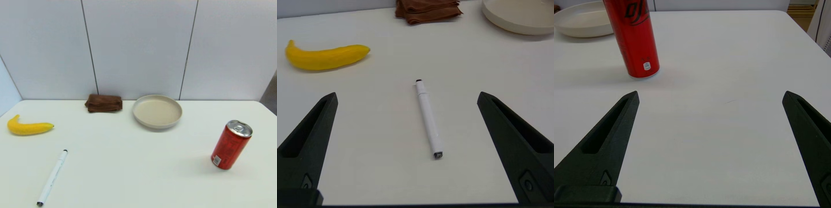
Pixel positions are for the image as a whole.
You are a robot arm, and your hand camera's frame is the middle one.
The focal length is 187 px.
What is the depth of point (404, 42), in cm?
45.1
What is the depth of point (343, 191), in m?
0.256
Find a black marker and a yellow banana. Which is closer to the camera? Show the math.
Black marker: pixel (428, 118), depth ≈ 31.9 cm
Yellow banana: pixel (324, 57), depth ≈ 38.3 cm
Compare the depths: 31.9 < 38.3
Closer to the camera: black marker
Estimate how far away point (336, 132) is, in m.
0.311
